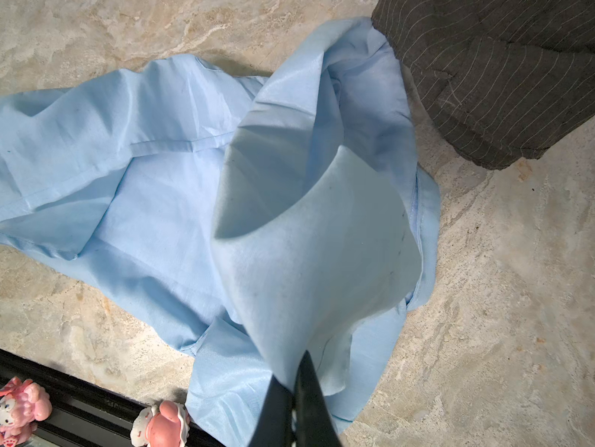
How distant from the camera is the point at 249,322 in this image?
8.4 centimetres

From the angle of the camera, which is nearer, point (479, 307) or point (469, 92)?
point (469, 92)

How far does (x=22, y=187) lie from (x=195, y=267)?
7.94 inches

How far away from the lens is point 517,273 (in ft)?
1.01

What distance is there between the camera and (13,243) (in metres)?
0.30

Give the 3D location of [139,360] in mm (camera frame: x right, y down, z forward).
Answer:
(-210, 170, 330)

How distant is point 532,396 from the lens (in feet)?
0.97

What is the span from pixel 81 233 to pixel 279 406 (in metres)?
0.39

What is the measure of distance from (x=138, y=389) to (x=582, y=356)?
541mm

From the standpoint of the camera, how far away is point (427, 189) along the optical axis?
11.65 inches

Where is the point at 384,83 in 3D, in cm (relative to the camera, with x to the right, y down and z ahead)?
(9.9, -15.0, 28.8)

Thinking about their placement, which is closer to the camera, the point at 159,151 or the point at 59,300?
the point at 159,151

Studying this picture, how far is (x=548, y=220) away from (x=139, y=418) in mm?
546

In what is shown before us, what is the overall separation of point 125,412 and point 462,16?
603mm

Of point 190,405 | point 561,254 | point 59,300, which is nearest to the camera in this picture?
point 190,405

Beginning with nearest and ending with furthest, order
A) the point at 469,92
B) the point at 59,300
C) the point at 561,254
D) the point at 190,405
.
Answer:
the point at 469,92, the point at 190,405, the point at 561,254, the point at 59,300

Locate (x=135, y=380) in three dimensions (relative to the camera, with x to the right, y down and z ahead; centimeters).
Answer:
(-21.5, 19.3, 32.9)

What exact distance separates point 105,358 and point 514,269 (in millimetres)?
536

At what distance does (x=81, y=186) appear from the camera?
28.2cm

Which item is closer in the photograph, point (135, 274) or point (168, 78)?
point (168, 78)

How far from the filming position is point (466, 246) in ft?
1.04

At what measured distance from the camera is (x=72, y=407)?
1.086ft

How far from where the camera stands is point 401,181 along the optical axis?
0.948 feet
